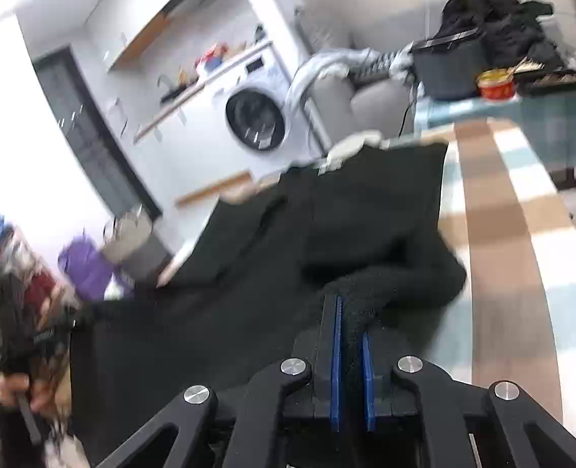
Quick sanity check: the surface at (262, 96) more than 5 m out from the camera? no
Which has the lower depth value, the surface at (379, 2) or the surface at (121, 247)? the surface at (121, 247)
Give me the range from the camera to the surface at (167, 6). ~2.29 m
